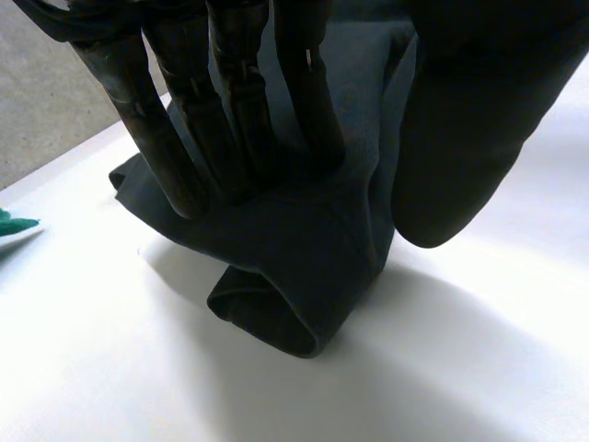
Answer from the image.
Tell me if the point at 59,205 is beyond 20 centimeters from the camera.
Yes.
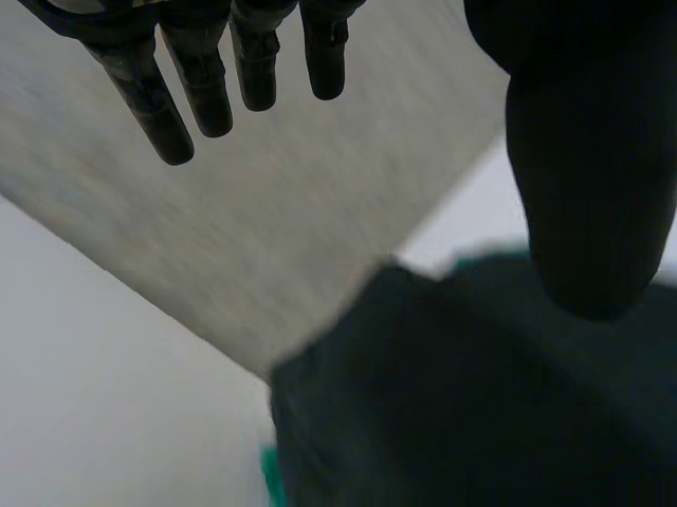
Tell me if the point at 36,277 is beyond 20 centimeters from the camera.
Yes.
